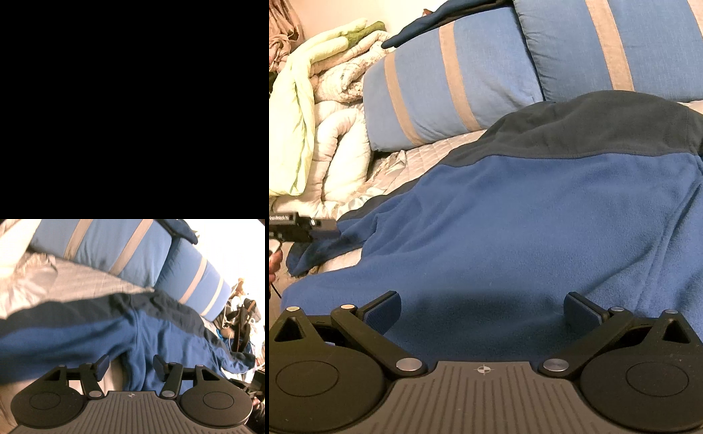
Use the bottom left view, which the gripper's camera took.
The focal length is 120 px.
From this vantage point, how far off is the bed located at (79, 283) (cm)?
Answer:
The depth of the bed located at (79, 283) is 32.0 centimetres.
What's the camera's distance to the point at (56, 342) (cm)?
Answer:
In this image, the depth of the point at (56, 342) is roughly 17.9 centimetres.
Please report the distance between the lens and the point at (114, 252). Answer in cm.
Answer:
The range from the camera to the point at (114, 252) is 36.8 centimetres.
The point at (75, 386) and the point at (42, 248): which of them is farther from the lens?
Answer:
Of the point at (75, 386) and the point at (42, 248), the more remote from the camera is the point at (42, 248).
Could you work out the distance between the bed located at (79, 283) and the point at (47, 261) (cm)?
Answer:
The bed located at (79, 283) and the point at (47, 261) are 15.3 centimetres apart.
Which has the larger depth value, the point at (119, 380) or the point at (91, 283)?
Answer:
Measured from the camera, the farther of the point at (119, 380) and the point at (91, 283) is the point at (91, 283).
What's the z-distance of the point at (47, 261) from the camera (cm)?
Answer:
The distance from the camera to the point at (47, 261) is 28.1 centimetres.
